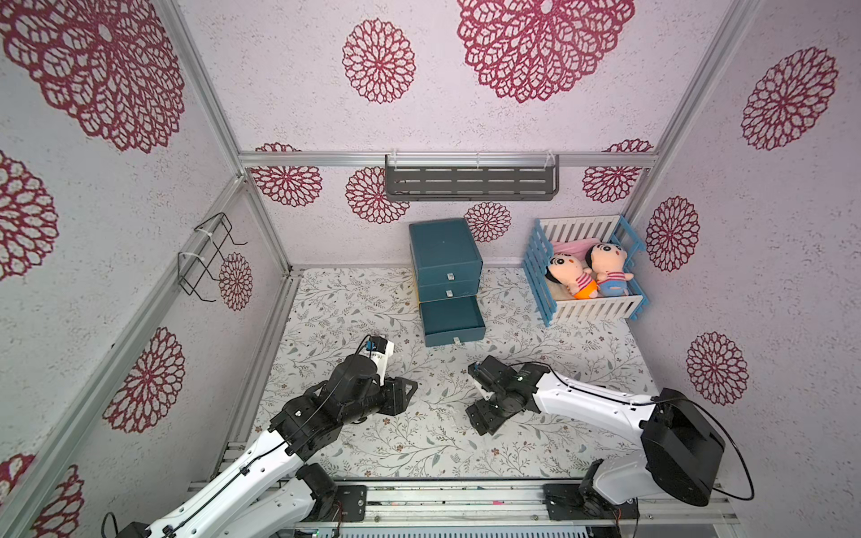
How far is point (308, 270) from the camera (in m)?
1.244
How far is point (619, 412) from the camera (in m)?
0.481
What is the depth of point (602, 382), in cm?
94.9
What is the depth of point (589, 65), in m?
0.798
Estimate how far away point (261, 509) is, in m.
0.563
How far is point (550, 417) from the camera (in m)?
0.886
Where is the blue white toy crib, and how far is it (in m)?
(581, 267), 1.058 m
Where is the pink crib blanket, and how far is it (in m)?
(580, 247), 1.148 m
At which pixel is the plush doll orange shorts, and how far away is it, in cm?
(580, 281), 104.2 cm
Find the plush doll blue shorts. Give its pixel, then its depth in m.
(606, 260), 1.042 m
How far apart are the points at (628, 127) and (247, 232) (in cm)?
114.8
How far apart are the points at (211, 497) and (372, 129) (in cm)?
86.6
